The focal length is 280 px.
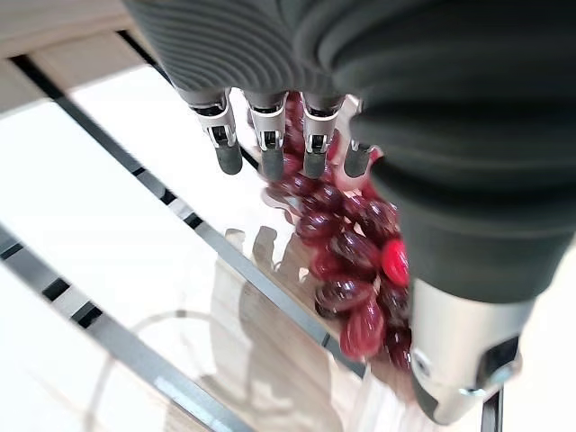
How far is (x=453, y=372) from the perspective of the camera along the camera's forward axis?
7.6 cm

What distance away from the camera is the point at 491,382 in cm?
7.3

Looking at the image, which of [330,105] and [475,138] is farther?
[330,105]

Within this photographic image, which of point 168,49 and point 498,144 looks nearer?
point 498,144

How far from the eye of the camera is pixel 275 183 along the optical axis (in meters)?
0.22

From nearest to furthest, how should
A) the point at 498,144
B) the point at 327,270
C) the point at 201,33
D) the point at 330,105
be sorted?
the point at 498,144 → the point at 201,33 → the point at 330,105 → the point at 327,270

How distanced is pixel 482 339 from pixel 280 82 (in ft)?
0.28

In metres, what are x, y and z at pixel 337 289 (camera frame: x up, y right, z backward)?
(-0.040, 0.030, -0.193)

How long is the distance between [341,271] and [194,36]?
0.532ft

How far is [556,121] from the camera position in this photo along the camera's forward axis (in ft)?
0.12

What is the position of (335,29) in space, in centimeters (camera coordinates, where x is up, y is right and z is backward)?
(3.7, 0.7, -5.2)

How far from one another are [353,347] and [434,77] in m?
0.18

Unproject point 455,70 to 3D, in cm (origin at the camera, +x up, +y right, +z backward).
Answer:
(2.4, 2.4, -4.2)

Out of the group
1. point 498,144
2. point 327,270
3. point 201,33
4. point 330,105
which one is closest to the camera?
point 498,144

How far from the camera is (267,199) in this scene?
22.2 centimetres

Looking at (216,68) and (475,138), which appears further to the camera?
(216,68)

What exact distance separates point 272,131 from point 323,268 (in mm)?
100

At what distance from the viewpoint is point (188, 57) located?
2.83 inches

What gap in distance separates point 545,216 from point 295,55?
0.194ft

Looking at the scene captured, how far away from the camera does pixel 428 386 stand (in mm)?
84

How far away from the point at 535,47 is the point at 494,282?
0.04 meters

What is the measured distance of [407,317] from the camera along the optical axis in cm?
17.9

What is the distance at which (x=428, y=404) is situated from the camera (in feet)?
0.30
